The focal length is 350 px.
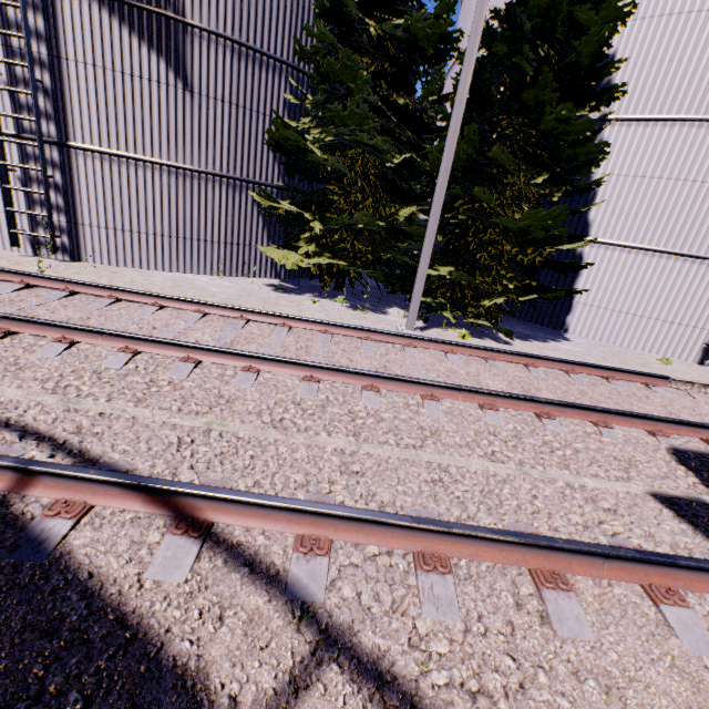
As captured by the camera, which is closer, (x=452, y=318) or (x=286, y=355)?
(x=286, y=355)

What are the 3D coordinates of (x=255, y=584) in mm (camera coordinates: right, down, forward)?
(-564, 1307, 2016)

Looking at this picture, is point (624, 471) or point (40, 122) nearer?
point (624, 471)

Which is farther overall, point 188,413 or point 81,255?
point 81,255

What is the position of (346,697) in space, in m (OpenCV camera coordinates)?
(-0.04, 1.56, 1.61)

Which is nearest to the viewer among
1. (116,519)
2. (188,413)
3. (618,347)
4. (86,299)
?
(116,519)

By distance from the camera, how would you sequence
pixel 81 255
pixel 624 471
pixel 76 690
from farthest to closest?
pixel 81 255
pixel 624 471
pixel 76 690

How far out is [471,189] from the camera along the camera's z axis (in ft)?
29.1

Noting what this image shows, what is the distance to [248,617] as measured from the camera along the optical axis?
1.85 meters

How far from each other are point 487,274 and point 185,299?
772cm

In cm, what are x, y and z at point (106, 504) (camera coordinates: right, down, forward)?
(-160, 97, 229)

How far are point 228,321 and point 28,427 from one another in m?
3.61

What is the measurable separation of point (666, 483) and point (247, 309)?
6375mm

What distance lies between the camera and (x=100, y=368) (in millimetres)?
4137

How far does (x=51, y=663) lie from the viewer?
156 cm

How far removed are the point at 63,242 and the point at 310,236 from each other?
6.46 meters

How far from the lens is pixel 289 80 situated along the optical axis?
9.92 meters

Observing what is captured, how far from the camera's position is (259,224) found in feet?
35.7

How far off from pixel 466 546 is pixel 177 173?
35.3 ft

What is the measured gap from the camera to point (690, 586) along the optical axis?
7.93ft

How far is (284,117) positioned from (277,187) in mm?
1856

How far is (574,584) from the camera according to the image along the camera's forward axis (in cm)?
235

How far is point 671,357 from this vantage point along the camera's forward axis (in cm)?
1026
